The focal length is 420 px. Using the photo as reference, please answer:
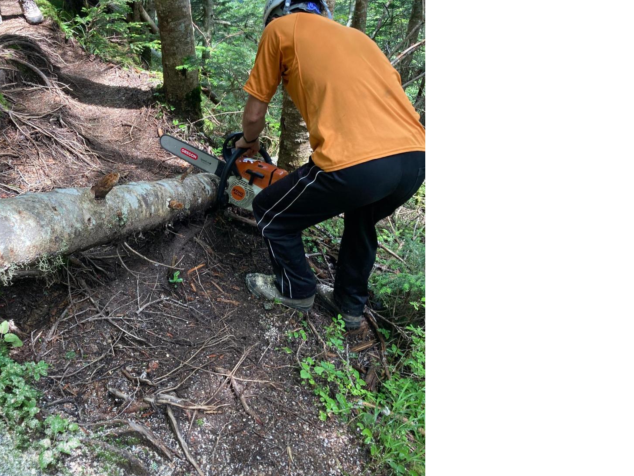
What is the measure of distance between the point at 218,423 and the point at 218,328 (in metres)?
0.63

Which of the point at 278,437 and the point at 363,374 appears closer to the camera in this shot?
the point at 278,437

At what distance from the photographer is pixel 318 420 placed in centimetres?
223

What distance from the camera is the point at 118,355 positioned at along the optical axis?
2.13m

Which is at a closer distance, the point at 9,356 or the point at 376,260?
the point at 9,356

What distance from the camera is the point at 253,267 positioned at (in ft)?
10.6

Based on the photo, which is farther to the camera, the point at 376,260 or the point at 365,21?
the point at 365,21

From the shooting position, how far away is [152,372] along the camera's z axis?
211 centimetres

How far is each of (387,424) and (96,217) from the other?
1.91m

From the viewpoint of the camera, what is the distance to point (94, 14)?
17.4ft

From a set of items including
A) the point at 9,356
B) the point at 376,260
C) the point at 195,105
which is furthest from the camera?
the point at 195,105

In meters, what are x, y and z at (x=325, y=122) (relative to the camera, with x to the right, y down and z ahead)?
(0.05, -0.65, 2.31)

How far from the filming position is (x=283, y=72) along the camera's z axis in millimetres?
2524

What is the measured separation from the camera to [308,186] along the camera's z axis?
2.46 m

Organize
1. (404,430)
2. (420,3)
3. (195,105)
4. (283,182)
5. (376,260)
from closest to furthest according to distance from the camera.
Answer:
(404,430)
(283,182)
(376,260)
(195,105)
(420,3)

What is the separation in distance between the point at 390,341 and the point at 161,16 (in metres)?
3.89

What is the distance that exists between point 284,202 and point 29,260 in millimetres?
1408

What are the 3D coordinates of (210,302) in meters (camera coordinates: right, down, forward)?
(-0.70, 0.42, 2.71)

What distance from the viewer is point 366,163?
2.29 metres

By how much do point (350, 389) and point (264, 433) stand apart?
0.59m

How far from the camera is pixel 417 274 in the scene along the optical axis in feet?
10.9

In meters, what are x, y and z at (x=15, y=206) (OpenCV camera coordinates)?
(-1.38, -0.14, 1.81)

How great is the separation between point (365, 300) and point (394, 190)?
3.05ft
